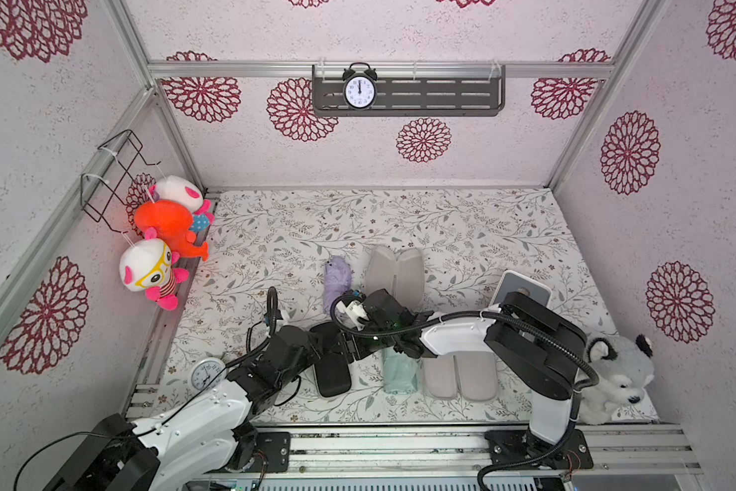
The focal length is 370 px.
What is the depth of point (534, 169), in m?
1.25
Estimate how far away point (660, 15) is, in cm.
83.2
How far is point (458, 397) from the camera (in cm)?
82.8
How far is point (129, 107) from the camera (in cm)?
90.2
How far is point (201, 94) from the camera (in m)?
1.02
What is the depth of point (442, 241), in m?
1.11
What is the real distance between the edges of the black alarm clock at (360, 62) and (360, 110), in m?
0.12
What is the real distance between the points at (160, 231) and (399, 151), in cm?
71.6
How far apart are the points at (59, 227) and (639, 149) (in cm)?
125.7
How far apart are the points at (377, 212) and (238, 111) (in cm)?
50.7
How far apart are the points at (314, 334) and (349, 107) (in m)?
0.56
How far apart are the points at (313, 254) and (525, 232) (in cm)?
64.9
